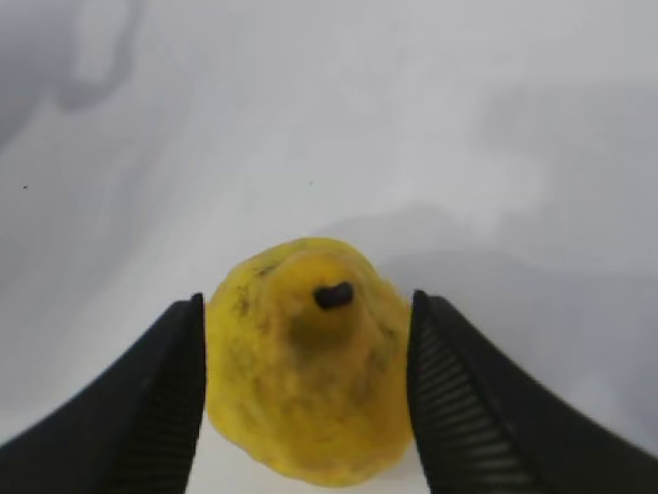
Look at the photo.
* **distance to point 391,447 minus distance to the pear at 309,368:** 2.5 centimetres
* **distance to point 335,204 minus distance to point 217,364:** 9.4 centimetres
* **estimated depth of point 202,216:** 27.2 centimetres
